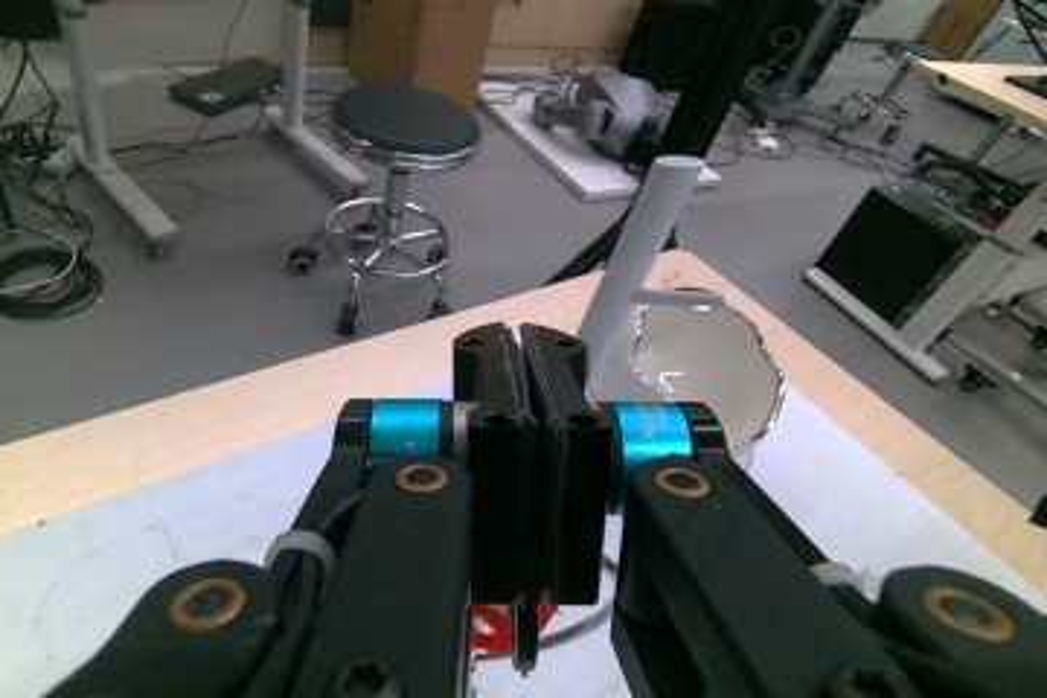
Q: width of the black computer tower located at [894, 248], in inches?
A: It measures about 12 inches.
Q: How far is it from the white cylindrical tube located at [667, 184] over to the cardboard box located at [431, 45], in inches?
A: ~82 inches
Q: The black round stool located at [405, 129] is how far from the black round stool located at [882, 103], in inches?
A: 133 inches or so.
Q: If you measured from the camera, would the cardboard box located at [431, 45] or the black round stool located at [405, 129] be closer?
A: The black round stool, it seems.
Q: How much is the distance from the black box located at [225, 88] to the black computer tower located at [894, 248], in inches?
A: My estimate is 86 inches.
